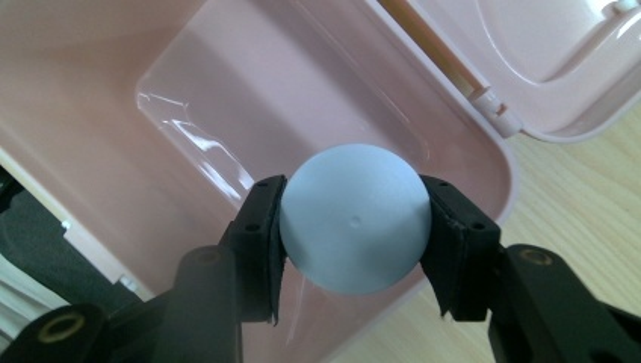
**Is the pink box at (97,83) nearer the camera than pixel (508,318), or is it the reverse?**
Pixel (508,318).

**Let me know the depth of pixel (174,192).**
22.0 cm.

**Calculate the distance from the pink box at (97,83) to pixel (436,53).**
21.5 cm.

